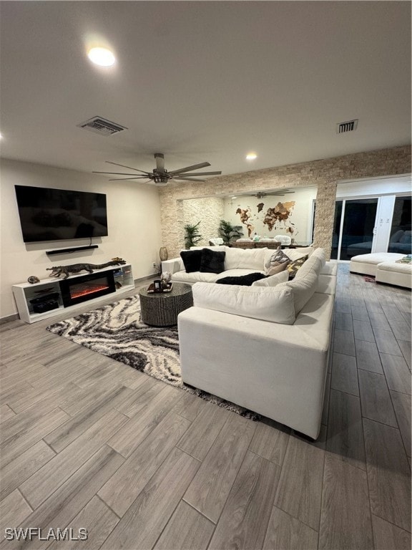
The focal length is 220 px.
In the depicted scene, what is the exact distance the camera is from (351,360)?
2.24m

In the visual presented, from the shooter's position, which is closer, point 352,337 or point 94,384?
point 94,384

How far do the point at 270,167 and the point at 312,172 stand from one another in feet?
2.70

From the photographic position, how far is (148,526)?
106 centimetres

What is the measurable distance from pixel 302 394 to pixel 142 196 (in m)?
5.58

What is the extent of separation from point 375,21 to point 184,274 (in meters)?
3.61

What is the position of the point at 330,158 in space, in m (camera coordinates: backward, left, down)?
(-4.04, -2.27, -2.12)

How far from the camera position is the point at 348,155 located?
153 inches

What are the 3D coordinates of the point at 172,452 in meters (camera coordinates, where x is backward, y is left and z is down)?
(-1.40, 0.21, 1.12)

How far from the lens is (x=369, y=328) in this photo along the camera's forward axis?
2.87 m

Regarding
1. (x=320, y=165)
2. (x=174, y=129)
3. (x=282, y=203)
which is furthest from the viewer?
(x=282, y=203)

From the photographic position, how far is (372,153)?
3.71 meters

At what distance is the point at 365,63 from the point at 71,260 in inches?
190

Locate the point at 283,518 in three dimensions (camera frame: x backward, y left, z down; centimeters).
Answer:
(-107, -37, 117)

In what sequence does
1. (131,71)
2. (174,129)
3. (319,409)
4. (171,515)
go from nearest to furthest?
1. (171,515)
2. (319,409)
3. (131,71)
4. (174,129)

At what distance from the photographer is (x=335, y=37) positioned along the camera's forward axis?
1.38m

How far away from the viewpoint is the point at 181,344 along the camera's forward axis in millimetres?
1811

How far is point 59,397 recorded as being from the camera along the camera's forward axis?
1.89 metres

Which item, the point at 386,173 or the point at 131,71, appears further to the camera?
the point at 386,173

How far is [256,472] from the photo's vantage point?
127 cm

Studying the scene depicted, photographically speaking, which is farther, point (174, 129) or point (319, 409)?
point (174, 129)

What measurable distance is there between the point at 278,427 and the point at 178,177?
3.40 m

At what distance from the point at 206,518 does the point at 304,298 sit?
1444 mm
